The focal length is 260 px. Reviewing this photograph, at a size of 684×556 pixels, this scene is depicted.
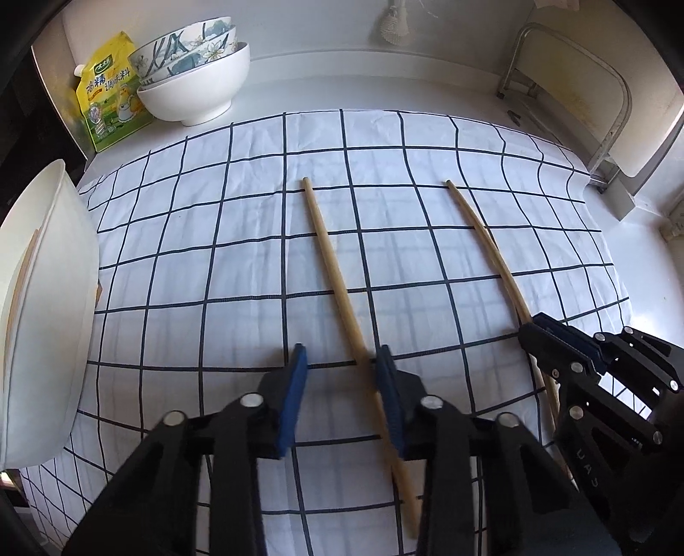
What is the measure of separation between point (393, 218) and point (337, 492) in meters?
0.162

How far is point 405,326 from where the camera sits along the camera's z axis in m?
0.135

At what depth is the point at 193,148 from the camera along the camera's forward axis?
0.591 feet

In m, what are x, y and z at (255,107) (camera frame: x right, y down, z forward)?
(-0.099, -0.206, 0.239)

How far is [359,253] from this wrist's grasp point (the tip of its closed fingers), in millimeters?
59

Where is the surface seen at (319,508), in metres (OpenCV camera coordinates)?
(-0.011, 0.109, 0.094)

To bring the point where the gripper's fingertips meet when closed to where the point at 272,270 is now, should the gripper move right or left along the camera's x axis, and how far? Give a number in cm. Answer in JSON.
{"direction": "left", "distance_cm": 3.9}

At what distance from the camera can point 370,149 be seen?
0.185 m

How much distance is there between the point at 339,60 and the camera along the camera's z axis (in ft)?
0.839

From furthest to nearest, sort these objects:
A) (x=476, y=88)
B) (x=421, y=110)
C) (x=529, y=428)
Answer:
(x=476, y=88)
(x=421, y=110)
(x=529, y=428)

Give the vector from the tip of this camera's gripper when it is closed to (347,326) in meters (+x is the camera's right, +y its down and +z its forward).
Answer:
(0.003, -0.014, 0.003)

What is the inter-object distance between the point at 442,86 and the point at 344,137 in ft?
0.814

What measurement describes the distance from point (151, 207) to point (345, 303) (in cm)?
17.8

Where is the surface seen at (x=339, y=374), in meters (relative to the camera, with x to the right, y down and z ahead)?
(-0.001, 0.043, 0.125)

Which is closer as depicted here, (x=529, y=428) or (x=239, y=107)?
(x=529, y=428)

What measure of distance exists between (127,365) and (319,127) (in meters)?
0.220

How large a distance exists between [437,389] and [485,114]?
0.339 meters

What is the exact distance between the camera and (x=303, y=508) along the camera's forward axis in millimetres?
94

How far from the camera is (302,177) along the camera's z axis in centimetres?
17.7

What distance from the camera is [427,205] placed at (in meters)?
0.170

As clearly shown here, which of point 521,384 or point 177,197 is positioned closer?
point 521,384

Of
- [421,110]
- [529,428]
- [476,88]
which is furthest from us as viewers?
[476,88]

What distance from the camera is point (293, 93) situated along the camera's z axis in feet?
0.823

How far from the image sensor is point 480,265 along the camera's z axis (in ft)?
0.496

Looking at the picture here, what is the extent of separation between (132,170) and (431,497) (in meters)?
0.309

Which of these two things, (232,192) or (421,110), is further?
(421,110)

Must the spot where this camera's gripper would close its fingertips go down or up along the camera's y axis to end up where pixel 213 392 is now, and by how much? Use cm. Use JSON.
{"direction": "down", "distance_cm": 2.0}
